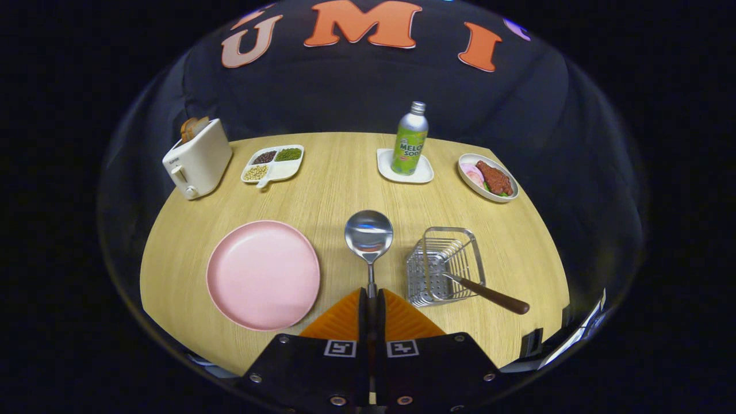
### Which is nearest the camera out of the spot at [448, 133] and the spot at [342, 159]?
A: the spot at [448, 133]
B: the spot at [342, 159]
B

### If you measured straight from the spot at [448, 133] to the spot at [342, 159] with a ruler, what would you get?
A: 46.1 cm
B: 92.8 cm
C: 187.0 cm
D: 376.7 cm
A

### I need to know if the spot at [374, 96] is closer than 40 cm to the camera.
A: No
B: Yes
A

